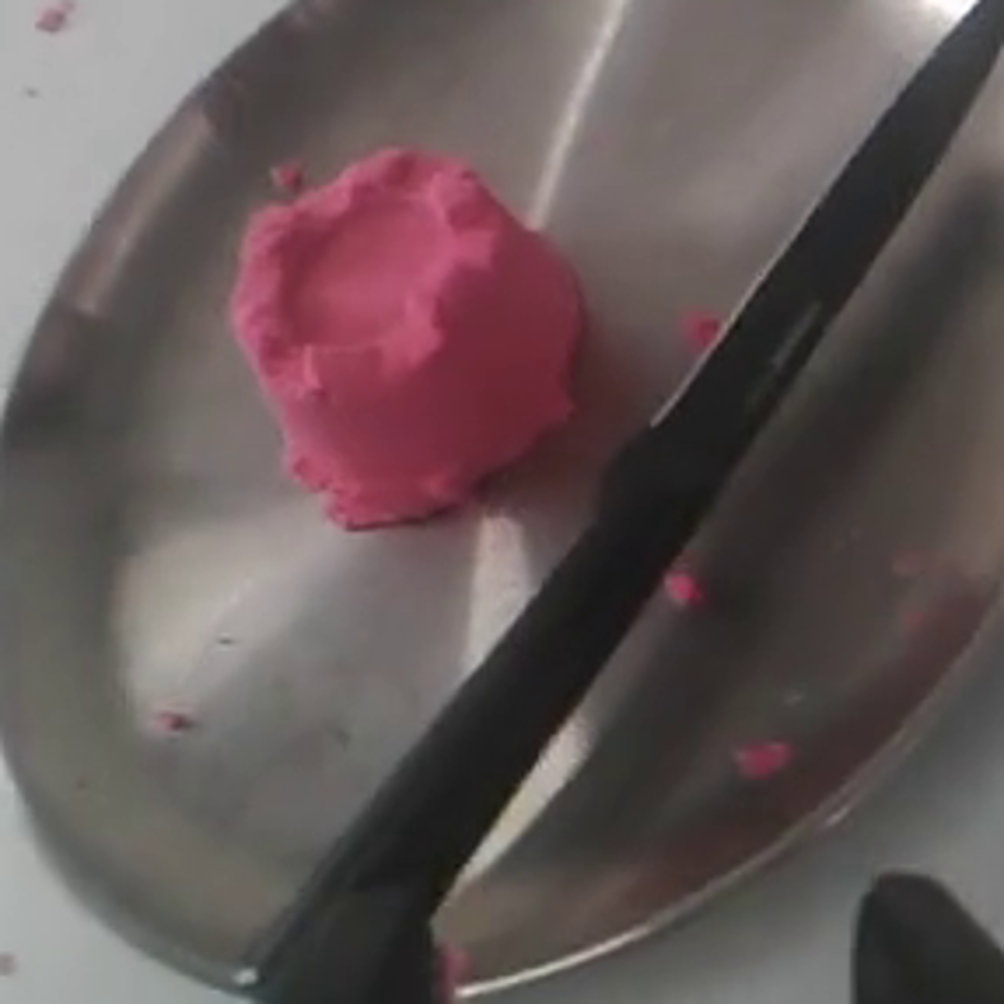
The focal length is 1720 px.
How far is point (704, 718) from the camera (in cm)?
30.2
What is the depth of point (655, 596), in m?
0.31
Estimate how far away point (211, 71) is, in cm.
41.7
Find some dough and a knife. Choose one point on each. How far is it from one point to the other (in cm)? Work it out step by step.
Dough: pixel (407, 334), depth: about 32.6 cm
Knife: pixel (683, 491), depth: about 30.7 cm
Offset across the image: about 6.0 cm
Depth offset = 32.6 - 30.7 = 1.9 cm
Distance = sqrt(offset across the image^2 + depth offset^2) = sqrt(6.0^2 + 1.9^2) = 6.3 cm
